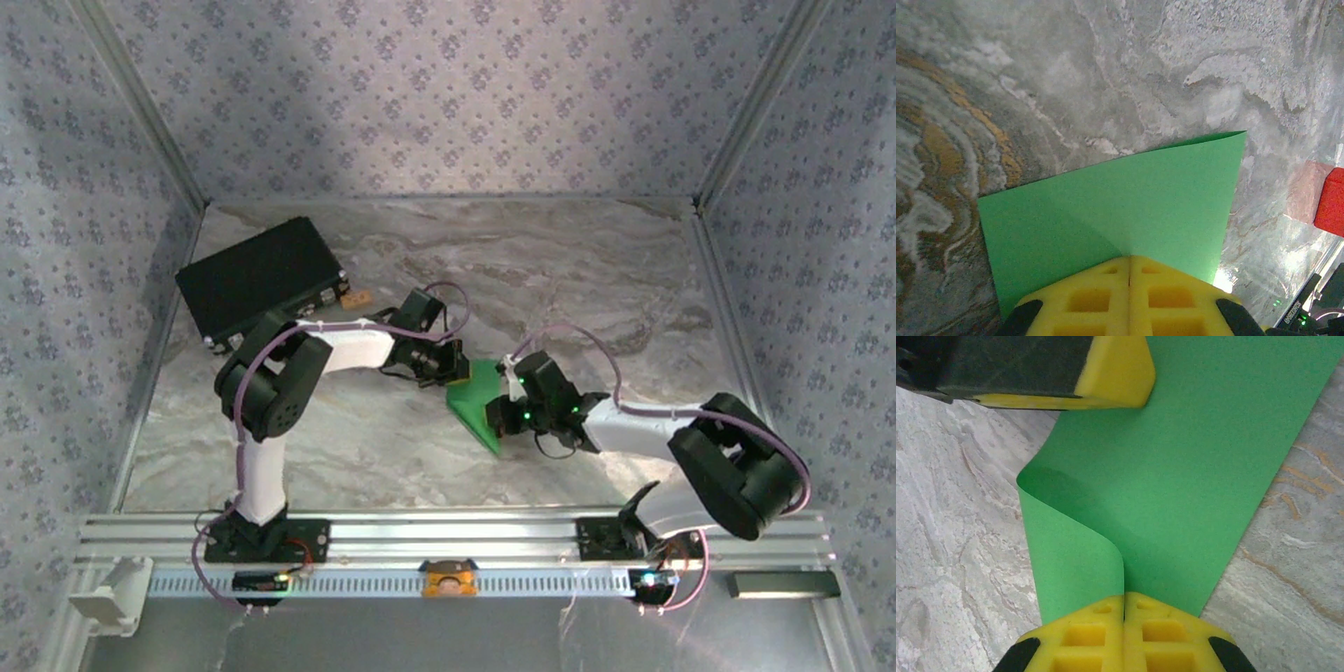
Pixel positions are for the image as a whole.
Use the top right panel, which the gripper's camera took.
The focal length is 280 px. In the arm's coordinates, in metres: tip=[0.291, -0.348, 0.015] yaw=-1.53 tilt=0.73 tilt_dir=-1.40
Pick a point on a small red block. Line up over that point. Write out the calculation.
Small red block: pixel (1331, 202)
Spot straight below the gripper: (1126, 270)
Gap right in the image ≈ 0.258 m
Gap up in the image ≈ -0.060 m, after correcting for the viewing angle (in raw pixels, the point is above the landing spot)
Image right, in the arm's axes = (cos(yaw), sin(yaw)) = (cos(-1.53), sin(-1.53)) = (0.041, -0.999)
Image up, in the arm's axes = (-sin(yaw), cos(yaw)) = (0.999, 0.041)
Move = gap right * image right + gap up * image up = 0.258 * (0.041, -0.999) + (-0.060) * (0.999, 0.041) = (-0.049, -0.260) m
New position = tip + move = (0.291, -0.348) + (-0.049, -0.260) = (0.242, -0.608) m
Length of the move = sqrt((-0.049)^2 + (-0.260)^2) = 0.265 m
Lined up before moving (within 0.02 m)? 0.265 >= 0.02, so no
